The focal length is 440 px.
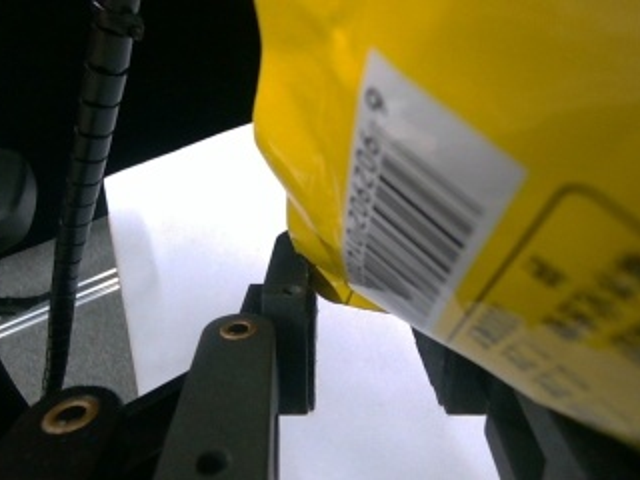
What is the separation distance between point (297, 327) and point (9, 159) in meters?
0.247

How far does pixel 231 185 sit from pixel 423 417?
217 mm

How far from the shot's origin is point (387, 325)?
0.761ft

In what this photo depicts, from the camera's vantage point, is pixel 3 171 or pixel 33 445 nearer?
pixel 33 445

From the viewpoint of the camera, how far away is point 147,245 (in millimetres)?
303

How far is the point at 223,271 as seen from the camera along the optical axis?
276 mm

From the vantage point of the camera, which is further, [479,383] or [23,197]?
[23,197]

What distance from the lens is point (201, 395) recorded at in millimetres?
61

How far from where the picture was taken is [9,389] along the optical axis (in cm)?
31.4

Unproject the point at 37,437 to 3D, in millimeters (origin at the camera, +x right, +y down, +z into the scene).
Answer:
(-37, 26, 57)

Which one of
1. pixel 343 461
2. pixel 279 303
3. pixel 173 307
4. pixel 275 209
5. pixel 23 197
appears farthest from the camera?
pixel 275 209

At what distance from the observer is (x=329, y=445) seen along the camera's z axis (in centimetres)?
19.4

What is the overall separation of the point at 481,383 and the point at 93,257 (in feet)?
4.376

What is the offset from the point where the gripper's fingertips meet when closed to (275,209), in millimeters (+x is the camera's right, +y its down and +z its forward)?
(-43, -30, 197)

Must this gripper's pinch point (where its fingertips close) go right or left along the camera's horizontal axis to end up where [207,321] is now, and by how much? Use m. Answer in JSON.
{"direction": "left", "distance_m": 0.076}

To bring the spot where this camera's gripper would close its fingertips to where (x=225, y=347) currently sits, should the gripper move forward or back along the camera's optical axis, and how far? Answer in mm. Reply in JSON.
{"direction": "back", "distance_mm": 41}

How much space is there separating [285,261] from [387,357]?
0.457 ft

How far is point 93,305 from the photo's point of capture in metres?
1.111

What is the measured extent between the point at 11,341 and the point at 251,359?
125.7 centimetres

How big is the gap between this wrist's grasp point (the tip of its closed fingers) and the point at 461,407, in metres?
0.039

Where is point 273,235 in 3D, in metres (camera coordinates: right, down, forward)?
(-0.031, -0.003, 0.292)

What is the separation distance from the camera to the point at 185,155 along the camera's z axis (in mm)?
368

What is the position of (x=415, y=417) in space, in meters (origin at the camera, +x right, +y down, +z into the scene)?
(0.043, 0.081, 0.196)

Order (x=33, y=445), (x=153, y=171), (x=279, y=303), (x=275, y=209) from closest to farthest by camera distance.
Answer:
(x=33, y=445)
(x=279, y=303)
(x=275, y=209)
(x=153, y=171)

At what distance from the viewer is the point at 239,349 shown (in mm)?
71

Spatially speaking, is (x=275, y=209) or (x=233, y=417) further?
(x=275, y=209)

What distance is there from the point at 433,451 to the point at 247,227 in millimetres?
182
